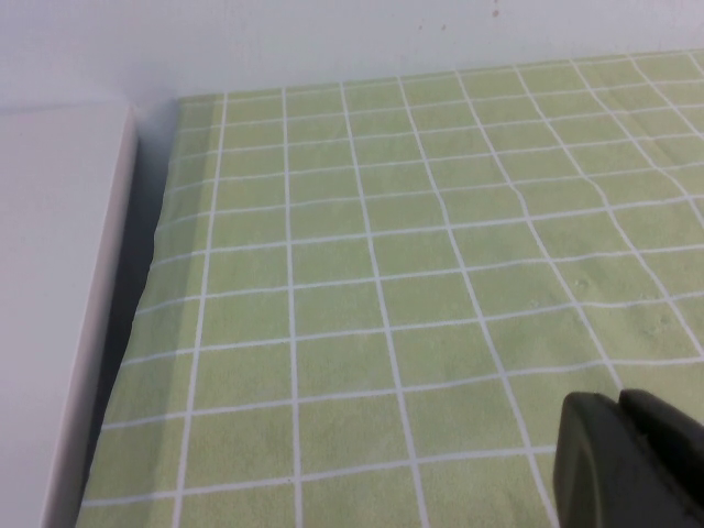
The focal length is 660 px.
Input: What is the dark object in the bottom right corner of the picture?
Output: It is part of a gripper.
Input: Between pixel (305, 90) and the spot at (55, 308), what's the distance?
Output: about 11.9 inches
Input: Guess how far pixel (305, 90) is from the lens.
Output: about 23.1 inches
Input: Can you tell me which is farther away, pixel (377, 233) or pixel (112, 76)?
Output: pixel (112, 76)
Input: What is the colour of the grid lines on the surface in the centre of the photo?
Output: White
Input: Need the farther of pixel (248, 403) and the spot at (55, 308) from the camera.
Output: the spot at (55, 308)
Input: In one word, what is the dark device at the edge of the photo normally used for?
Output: Gripping
